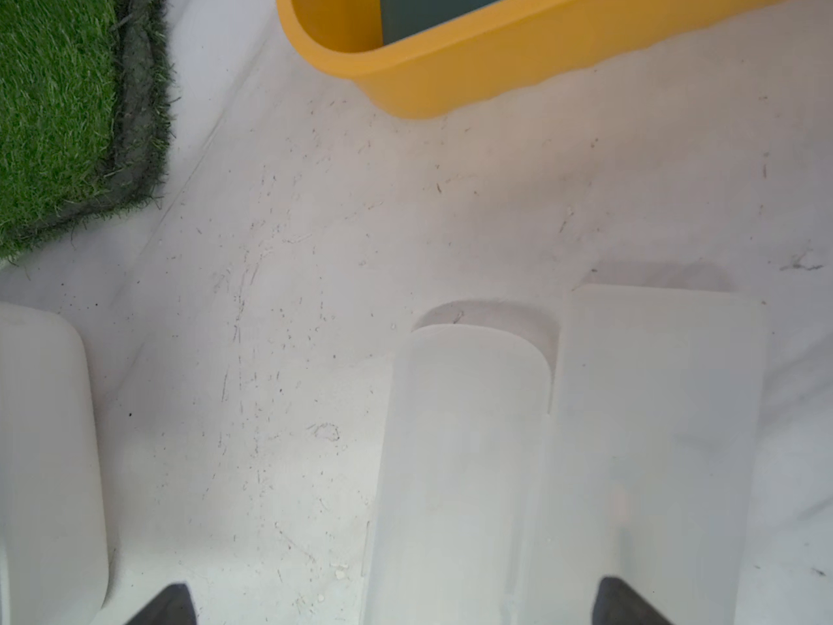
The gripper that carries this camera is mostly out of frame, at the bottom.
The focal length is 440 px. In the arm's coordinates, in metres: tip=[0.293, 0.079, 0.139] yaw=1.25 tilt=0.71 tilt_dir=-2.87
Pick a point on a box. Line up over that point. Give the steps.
Box: pixel (41, 448)
Going straight down, the gripper lands at: (504, 498)
Error right in the picture ≈ -0.291 m
Error up in the picture ≈ 0.013 m
Picture right, in the arm's axes = (cos(yaw), sin(yaw)) = (cos(1.25), sin(1.25)) = (0.315, 0.949)
Picture up, in the arm's axes = (-sin(yaw), cos(yaw)) = (-0.949, 0.315)
Move = error right * picture right + error up * picture up = -0.291 * (0.315, 0.949) + 0.013 * (-0.949, 0.315) = (-0.104, -0.272) m
Goal = tip + move = (0.293, 0.079) + (-0.104, -0.272) = (0.189, -0.193) m
Distance to move = sqrt((-0.104)^2 + (-0.272)^2) = 0.291 m
Lined up already (within 0.02 m)? 0.291 >= 0.02, so no
